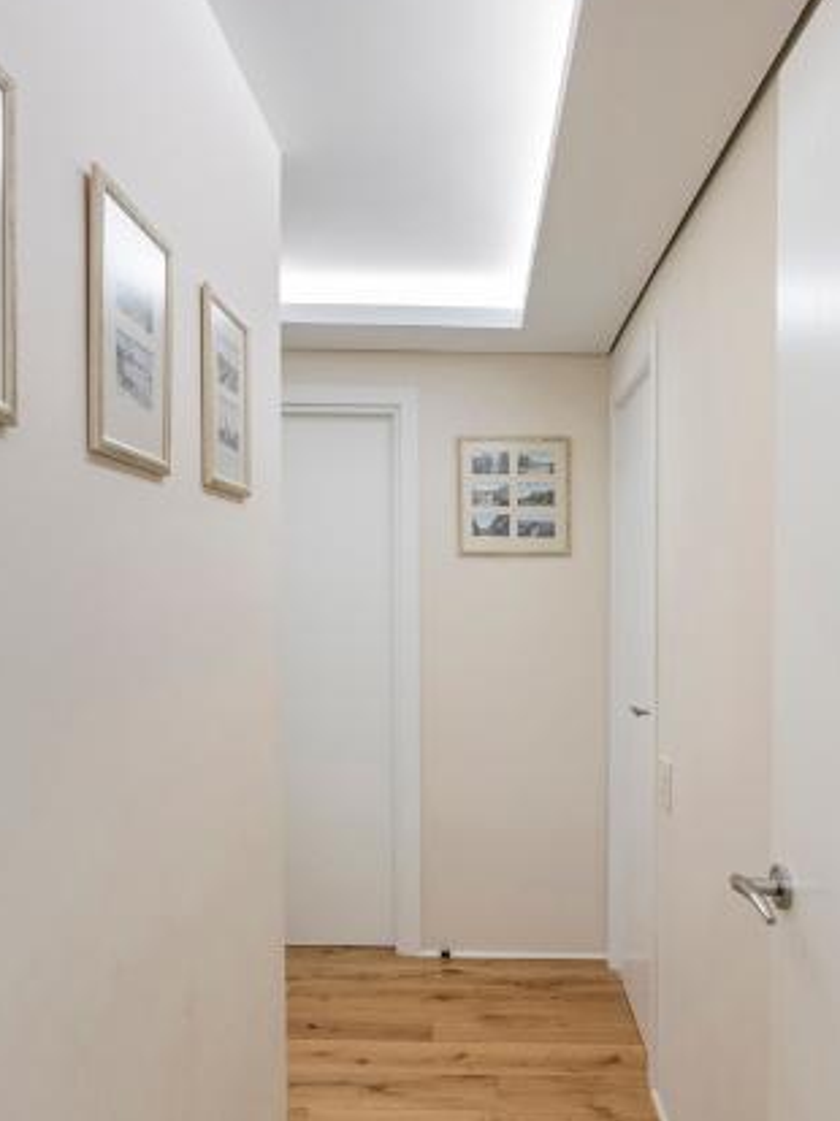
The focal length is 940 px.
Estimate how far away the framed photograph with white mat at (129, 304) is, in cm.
120.7
